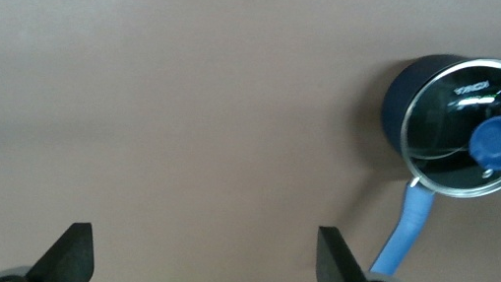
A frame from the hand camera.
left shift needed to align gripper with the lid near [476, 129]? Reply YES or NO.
NO
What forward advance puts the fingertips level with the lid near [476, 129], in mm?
243 mm or so.
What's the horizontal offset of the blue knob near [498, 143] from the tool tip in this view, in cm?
That's 30.3 cm to the right.
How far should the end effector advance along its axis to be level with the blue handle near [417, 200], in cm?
31.1 cm ahead.
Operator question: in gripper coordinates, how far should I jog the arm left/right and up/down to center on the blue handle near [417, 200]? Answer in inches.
Move 9.8 in to the right and 3.5 in down.
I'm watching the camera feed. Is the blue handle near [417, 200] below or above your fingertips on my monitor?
In the image, the blue handle near [417, 200] is above the fingertips.
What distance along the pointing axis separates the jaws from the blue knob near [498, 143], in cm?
24.8 cm or so.
